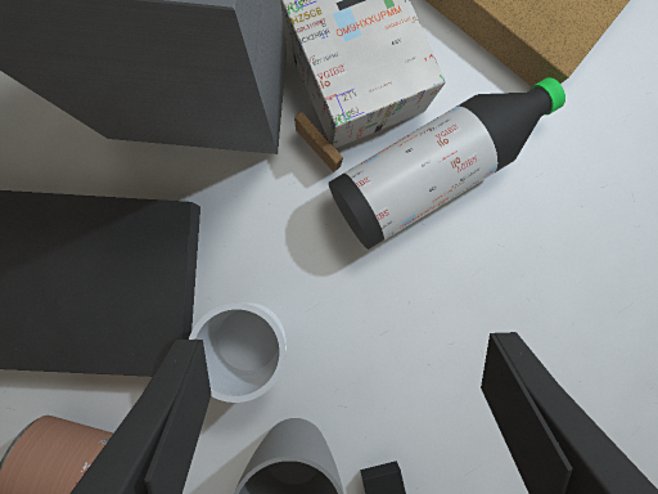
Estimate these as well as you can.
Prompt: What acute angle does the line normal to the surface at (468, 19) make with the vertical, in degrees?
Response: 90°

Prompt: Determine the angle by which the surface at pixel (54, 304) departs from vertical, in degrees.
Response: 90°

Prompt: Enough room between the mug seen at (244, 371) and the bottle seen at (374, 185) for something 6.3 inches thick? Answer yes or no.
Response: No

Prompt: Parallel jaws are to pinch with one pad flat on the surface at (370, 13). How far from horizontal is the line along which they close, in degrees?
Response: 90°

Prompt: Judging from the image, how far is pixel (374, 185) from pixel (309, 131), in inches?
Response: 3.2 inches

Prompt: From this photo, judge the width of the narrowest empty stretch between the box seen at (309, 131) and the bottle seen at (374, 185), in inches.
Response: 0.4 inches

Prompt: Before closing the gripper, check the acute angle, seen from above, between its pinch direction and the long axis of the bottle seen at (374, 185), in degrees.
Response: 30°

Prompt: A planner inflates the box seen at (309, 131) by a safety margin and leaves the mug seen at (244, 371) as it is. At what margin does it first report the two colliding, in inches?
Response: 5.5 inches

